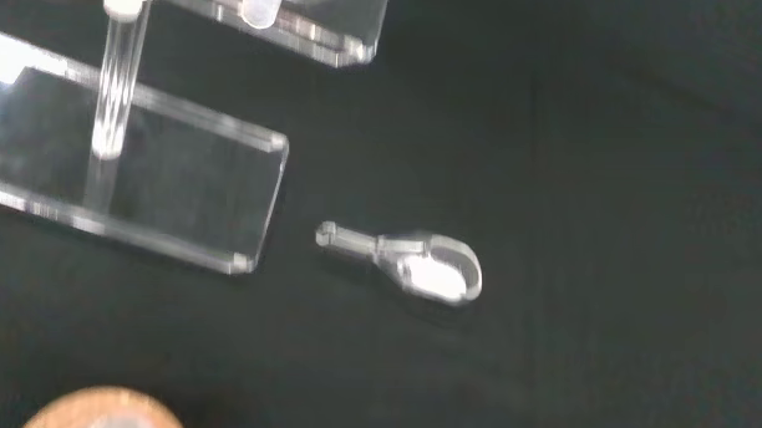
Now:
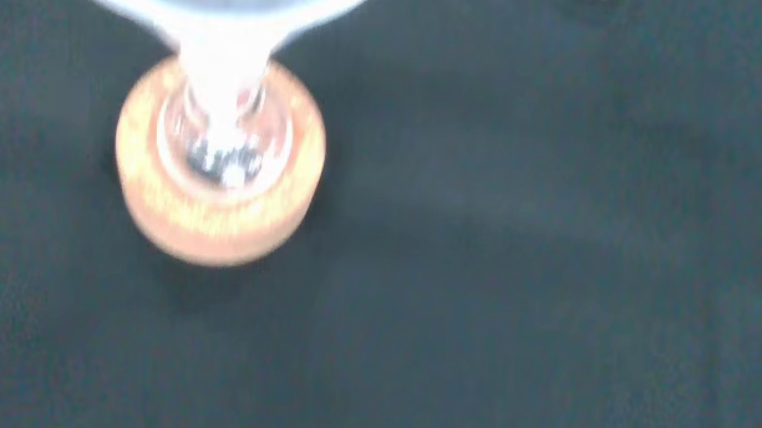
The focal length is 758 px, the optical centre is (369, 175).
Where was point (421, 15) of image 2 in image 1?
[293, 327]
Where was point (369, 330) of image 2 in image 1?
out of view
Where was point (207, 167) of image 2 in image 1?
out of view
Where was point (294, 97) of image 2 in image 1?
out of view
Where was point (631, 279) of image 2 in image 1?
out of view
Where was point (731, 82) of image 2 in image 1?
[553, 387]
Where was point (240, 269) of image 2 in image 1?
out of view
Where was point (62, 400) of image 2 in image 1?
out of view
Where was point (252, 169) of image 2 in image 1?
out of view
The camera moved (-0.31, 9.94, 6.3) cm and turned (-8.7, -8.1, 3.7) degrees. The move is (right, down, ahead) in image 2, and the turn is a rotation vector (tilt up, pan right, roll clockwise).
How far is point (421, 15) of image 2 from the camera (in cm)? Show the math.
Match in image 1: (293, 327)
Lens distortion: small
Without the rotation = (293, 327) rotated by (8.7, 8.1, -3.7) degrees = (407, 211)
Parallax in y = 211 − 15 = 196 px
Pixels from centre = 211 − 175 = 36 px
Depth = (focal length × move down − pixels from centre × move ahead) ÷ parallax = (758 × 9.94 − 36 × 6.3) ÷ 196 = (7534.52 − 226.8) ÷ 196 = 7307.72 ÷ 196 = 37.3 cm
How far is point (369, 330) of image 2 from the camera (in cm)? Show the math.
Match in image 1: out of view, so can't triangulate
Depth by eye ≈ 30.8 cm
